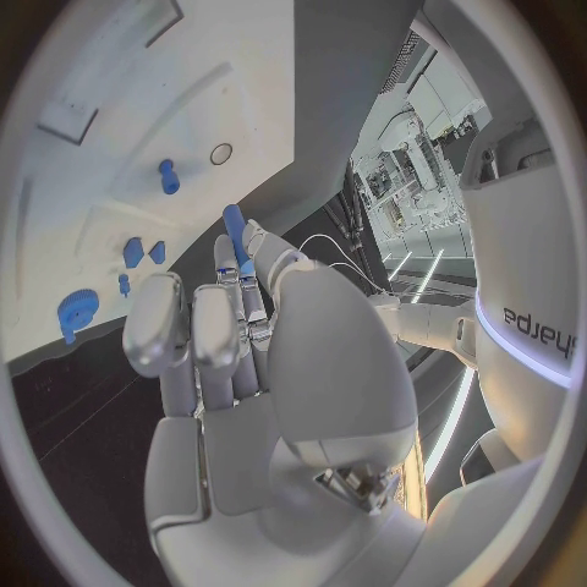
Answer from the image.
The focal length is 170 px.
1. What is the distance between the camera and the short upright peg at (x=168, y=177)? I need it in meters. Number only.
0.092
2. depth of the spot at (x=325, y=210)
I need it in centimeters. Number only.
64.0
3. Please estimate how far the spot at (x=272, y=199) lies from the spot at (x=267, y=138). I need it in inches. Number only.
6.3
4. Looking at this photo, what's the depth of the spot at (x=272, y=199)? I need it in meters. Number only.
0.309
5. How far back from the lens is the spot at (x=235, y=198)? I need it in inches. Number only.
8.6
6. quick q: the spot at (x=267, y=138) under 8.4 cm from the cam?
No
